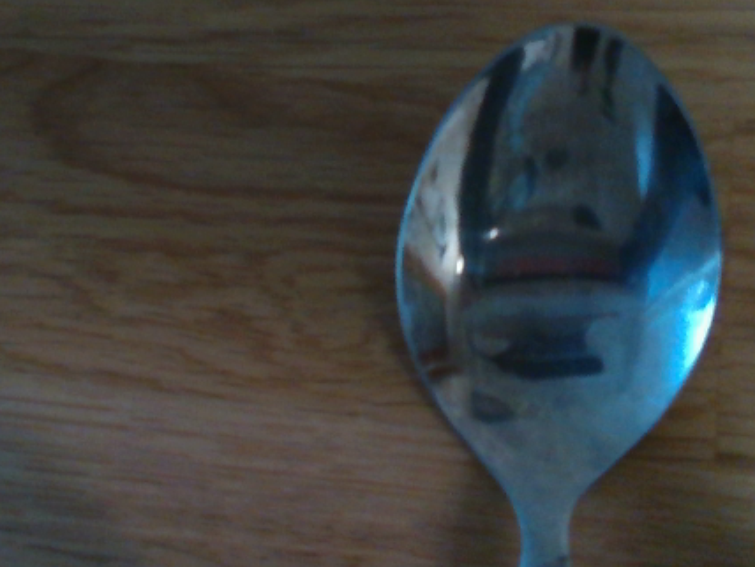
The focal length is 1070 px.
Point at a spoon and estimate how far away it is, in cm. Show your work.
Location: (558, 255)
Edge pixels: (399, 237), (683, 379)
Span in the image = sqrt((683 - 399)**2 + (379 - 237)**2) = 318 px
Real span ~ 4.1 cm
Distance = focal length * real span / span in the image = 1070 * 4.1 / 318 = 13.8 cm
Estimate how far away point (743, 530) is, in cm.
15.0
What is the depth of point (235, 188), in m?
0.166
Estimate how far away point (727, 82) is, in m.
0.160
